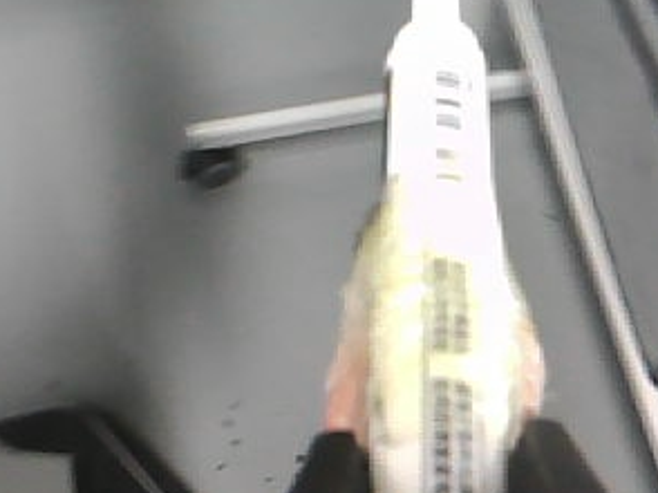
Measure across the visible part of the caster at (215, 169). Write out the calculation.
Actual span ≈ 6.5 cm
Edges: (180, 169), (240, 169)
Span in pixels = 240 - 180 = 60 px
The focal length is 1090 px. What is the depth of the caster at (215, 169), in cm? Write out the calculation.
Distance = focal length · actual span / span in pixels = 1090 · 6.5 / 60 = 118.1 cm
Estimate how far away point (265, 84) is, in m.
1.282
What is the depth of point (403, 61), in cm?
15.4
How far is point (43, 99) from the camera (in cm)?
125.5
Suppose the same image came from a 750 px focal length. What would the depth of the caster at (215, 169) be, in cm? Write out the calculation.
Distance = focal length · actual span / span in pixels = 750 · 6.5 / 60 = 81.2 cm
